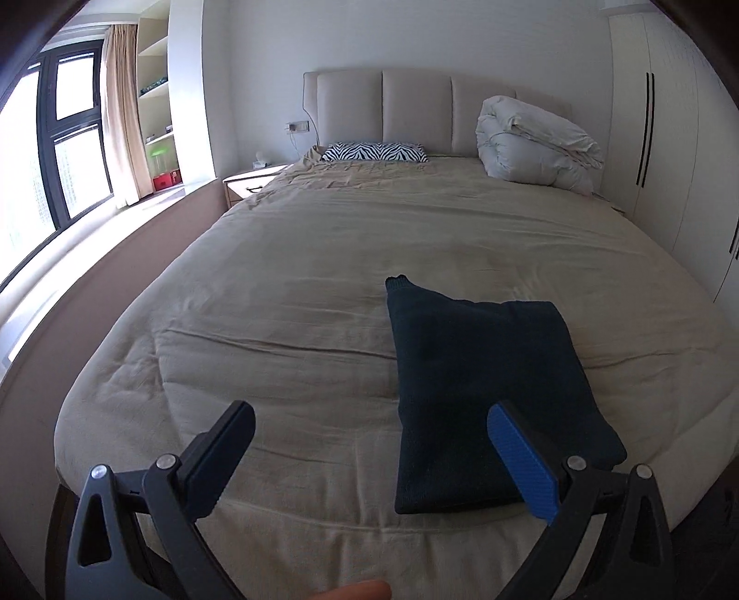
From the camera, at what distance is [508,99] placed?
40.71 inches

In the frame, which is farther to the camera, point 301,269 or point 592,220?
point 592,220

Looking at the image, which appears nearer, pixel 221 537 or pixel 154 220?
pixel 221 537

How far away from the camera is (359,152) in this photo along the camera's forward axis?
4.767 ft

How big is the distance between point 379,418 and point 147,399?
1.003 feet

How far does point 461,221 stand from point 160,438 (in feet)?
2.566

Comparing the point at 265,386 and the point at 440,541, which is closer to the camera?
the point at 440,541

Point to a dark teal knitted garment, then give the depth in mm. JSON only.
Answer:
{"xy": [484, 388], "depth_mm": 248}

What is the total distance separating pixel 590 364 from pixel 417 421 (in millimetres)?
292

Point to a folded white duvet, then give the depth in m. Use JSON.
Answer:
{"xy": [536, 142], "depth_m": 1.001}

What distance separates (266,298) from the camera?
0.435 m

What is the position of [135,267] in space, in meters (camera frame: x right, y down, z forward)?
(-1.161, -0.259, 1.026)

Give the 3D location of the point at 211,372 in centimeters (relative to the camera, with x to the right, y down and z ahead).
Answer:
(-20.4, 6.8, 31.9)

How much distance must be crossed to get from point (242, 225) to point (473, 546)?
83.6cm

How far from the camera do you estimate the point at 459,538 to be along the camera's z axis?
0.592 feet

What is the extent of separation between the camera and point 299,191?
37.17 inches

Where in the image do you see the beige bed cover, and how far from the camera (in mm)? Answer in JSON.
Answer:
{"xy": [323, 257], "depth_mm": 537}

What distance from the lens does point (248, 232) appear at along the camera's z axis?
66.1 cm

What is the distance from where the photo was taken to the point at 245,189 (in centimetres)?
167.9

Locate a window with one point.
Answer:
[41,137]

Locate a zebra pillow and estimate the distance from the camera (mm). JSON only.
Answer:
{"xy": [374, 153], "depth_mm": 1444}

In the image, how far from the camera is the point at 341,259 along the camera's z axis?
52.9cm
